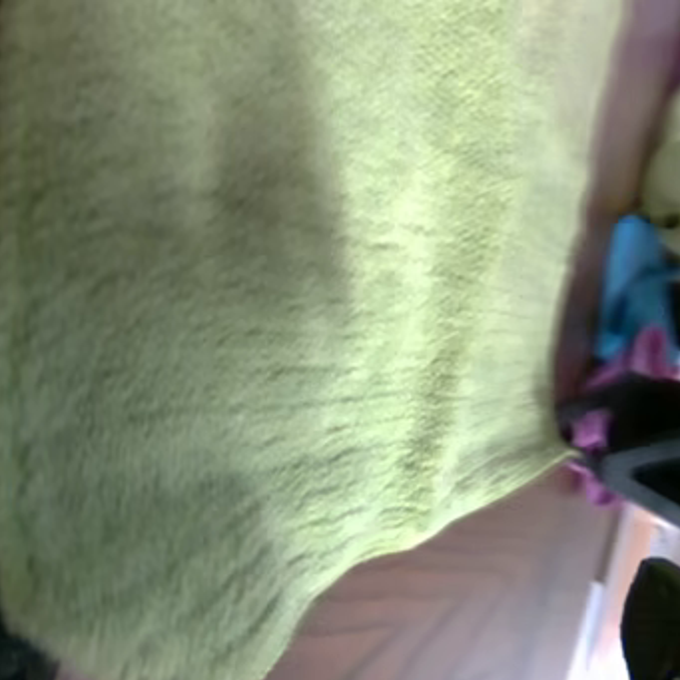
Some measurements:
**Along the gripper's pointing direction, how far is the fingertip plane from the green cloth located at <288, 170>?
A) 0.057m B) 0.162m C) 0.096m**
A)

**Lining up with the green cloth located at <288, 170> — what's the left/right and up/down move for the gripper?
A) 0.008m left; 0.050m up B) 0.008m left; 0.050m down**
A)

